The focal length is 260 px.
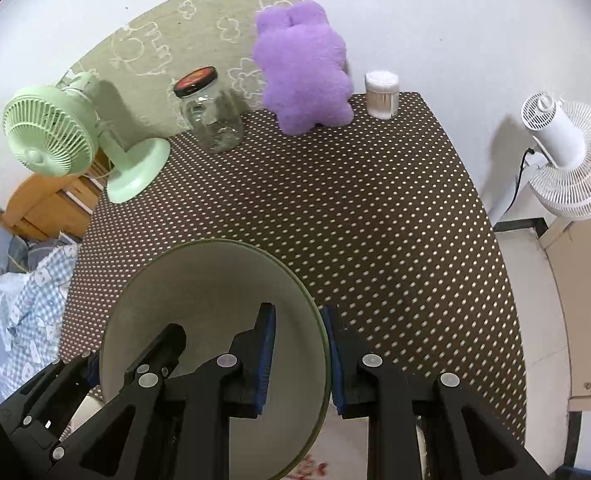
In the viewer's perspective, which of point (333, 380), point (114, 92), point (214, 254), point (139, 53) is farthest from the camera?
point (114, 92)

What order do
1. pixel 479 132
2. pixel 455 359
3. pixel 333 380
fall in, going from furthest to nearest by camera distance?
pixel 479 132 → pixel 455 359 → pixel 333 380

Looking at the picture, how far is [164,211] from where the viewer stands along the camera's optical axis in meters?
0.37

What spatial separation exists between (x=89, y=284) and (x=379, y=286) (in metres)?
0.46

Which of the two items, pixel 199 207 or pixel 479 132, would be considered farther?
pixel 479 132

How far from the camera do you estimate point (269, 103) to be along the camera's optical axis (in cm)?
35.0

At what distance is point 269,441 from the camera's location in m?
0.08

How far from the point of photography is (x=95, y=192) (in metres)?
0.59

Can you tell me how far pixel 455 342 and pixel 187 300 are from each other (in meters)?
0.24

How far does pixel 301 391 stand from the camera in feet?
0.29

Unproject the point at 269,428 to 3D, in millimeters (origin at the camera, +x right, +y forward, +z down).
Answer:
(-11, 88, 81)

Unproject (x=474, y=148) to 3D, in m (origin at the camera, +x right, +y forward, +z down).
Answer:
(0.466, 0.524, -0.244)

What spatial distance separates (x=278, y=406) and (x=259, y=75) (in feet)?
1.59

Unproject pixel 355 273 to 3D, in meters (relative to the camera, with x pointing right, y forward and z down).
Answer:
(0.062, 0.261, 0.035)

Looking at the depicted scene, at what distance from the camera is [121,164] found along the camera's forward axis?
1.359ft

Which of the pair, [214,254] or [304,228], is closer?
[214,254]

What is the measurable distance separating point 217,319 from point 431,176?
307mm

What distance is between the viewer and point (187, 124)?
0.48 m

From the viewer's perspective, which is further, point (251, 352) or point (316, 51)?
point (316, 51)

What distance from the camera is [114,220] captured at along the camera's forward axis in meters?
0.40

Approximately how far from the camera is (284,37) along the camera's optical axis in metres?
0.28

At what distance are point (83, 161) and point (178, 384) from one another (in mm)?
425

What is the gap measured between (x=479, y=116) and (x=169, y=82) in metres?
0.67
